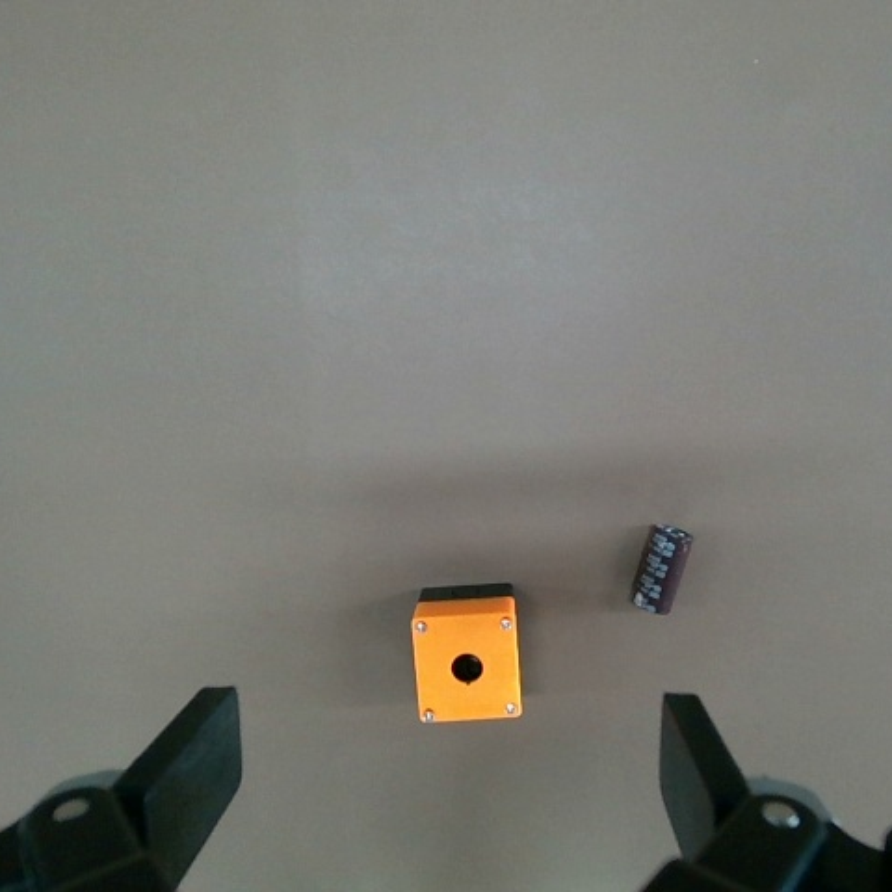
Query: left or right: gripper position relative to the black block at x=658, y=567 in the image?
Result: Left.
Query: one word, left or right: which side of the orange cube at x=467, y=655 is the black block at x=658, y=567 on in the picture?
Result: Right.
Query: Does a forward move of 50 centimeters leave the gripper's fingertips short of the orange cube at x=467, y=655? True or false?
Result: False.
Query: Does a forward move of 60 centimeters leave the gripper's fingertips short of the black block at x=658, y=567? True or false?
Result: False.
